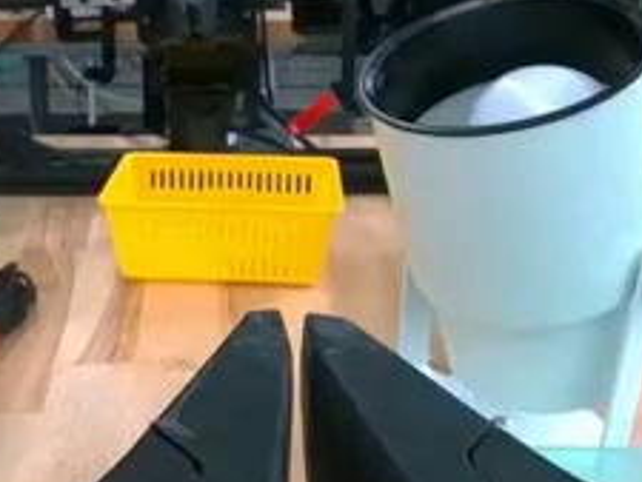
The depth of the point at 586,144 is 31.7 centimeters.
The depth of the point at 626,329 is 36.8 centimeters.
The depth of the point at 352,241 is 67.3 centimeters.
